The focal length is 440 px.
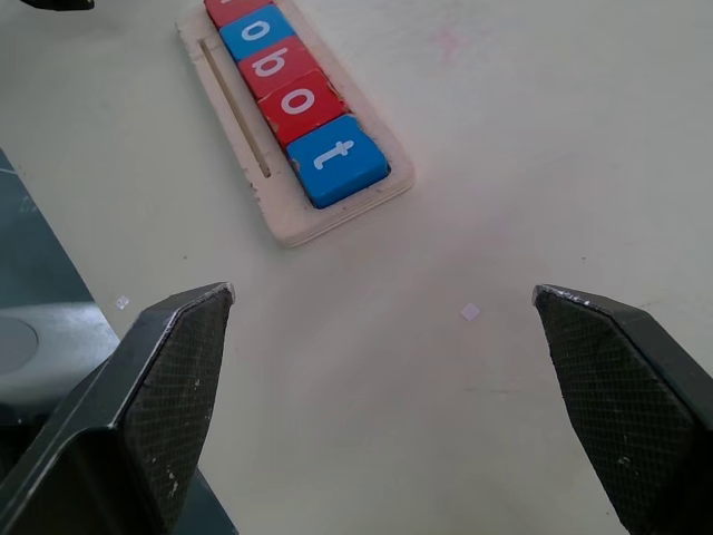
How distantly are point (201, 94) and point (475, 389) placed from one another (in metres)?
0.188

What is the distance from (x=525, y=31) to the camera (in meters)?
0.192

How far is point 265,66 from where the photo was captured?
0.200 metres

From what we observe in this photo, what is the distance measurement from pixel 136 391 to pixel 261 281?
0.109 metres

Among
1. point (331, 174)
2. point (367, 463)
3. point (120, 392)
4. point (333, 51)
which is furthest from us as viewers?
point (333, 51)

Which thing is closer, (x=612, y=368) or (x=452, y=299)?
(x=612, y=368)

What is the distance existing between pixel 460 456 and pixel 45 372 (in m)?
0.334

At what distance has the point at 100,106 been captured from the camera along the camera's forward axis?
23.0 centimetres

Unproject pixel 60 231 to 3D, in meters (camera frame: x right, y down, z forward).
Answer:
(-0.132, -0.016, 0.198)

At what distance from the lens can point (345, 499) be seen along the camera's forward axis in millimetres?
127

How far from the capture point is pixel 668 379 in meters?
0.061

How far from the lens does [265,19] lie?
214 millimetres

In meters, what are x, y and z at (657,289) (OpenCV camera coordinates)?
(0.093, 0.007, 0.133)

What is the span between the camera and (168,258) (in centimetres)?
18.0

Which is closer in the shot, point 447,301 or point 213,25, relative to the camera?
point 447,301

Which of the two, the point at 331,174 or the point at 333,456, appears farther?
the point at 331,174

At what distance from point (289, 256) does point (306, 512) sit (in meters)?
0.086

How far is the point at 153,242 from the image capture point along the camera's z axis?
185mm

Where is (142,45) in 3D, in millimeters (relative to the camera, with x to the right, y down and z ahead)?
(-118, -125, 245)

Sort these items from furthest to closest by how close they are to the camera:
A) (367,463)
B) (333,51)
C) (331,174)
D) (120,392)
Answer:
(333,51) → (331,174) → (367,463) → (120,392)

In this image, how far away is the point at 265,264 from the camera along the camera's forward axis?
0.169 m

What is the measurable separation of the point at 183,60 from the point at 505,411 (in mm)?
228

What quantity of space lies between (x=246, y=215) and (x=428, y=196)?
74mm
